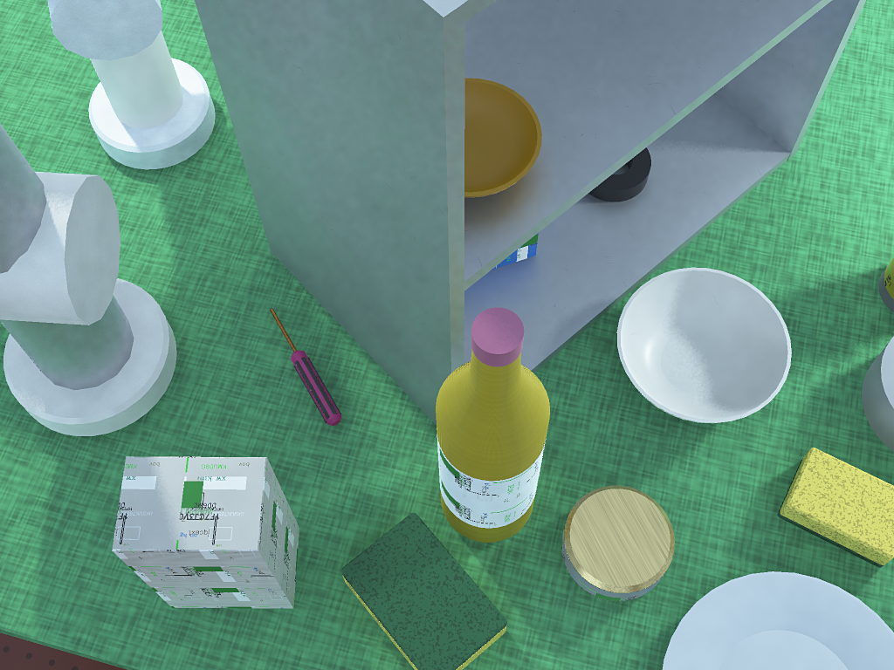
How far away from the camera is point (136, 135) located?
1.02 metres

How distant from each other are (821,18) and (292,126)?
45.8 centimetres

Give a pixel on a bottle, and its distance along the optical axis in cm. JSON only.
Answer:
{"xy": [491, 433], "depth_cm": 69.4}

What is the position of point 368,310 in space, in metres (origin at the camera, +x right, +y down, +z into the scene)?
(-0.061, -0.020, 0.861)

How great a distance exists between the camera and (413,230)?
665 millimetres

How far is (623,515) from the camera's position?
850 mm

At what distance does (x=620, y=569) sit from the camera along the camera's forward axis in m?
0.83

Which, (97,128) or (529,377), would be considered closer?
(529,377)

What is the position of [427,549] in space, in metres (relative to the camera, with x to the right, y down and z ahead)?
(-0.015, 0.165, 0.844)

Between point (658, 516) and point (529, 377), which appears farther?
point (658, 516)

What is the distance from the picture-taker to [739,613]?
2.751ft

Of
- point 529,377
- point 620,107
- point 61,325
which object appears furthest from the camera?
point 61,325

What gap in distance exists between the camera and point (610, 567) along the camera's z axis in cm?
83.2

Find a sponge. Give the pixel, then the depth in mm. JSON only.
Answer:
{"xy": [842, 507], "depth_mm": 856}

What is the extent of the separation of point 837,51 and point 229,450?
23.72 inches

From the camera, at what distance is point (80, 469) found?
0.91m

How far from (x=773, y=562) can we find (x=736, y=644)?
75 millimetres

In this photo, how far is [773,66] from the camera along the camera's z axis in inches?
38.33

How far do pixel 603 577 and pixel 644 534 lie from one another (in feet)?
0.15
